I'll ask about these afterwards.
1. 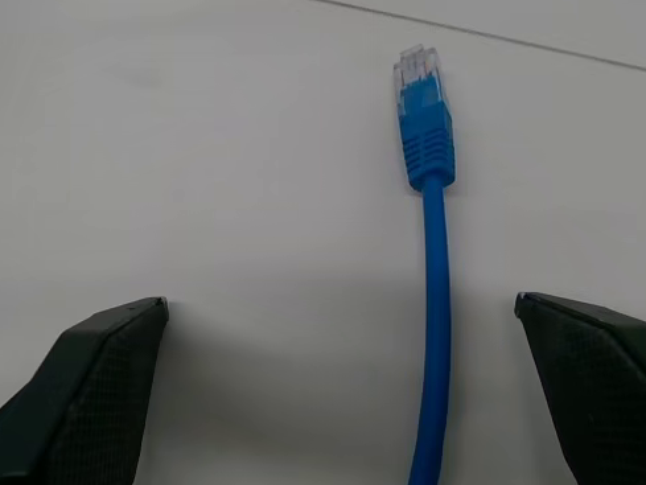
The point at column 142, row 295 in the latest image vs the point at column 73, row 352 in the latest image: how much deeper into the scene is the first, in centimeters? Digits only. 3.7
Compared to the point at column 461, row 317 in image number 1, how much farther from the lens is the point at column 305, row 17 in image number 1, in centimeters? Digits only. 4.3
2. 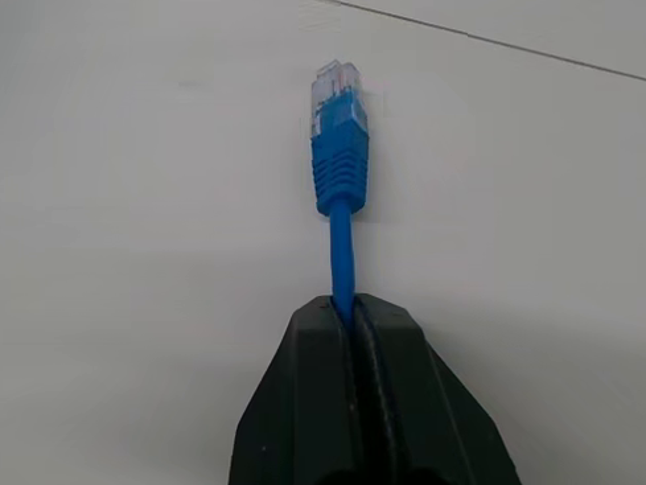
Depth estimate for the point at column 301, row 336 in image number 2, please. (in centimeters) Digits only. 7.4
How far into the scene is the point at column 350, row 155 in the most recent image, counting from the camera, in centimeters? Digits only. 11.5
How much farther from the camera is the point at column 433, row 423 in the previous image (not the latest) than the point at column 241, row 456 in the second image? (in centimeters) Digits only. 3.1
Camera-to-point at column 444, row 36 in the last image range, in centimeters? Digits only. 15.4
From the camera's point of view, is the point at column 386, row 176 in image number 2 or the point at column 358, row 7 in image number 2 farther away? point at column 358, row 7 in image number 2
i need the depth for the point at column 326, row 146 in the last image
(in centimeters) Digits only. 11.7
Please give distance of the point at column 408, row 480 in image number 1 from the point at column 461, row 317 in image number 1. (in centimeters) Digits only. 3.4
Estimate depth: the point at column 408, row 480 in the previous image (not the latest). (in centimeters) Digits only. 9.4
